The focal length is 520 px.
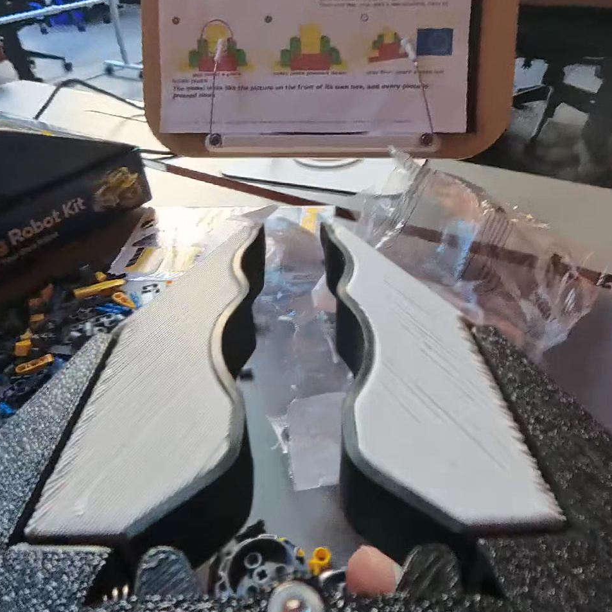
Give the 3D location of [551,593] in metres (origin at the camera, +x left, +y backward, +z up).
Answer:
(-0.027, -0.059, -0.031)

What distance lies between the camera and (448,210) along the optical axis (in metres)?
0.31

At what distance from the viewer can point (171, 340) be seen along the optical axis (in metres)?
0.09

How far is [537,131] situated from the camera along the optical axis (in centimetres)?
217.5

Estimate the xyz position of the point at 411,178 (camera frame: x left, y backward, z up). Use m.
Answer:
(-0.064, -0.312, 0.081)

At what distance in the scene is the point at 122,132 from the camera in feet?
2.31

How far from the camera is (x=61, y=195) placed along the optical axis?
0.44m

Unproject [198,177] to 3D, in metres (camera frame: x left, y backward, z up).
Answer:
(0.124, -0.584, 0.153)

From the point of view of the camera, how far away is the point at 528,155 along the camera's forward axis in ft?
7.04

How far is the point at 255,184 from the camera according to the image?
562 millimetres

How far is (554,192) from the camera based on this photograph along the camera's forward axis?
0.52 meters

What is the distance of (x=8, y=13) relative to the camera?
3.08m
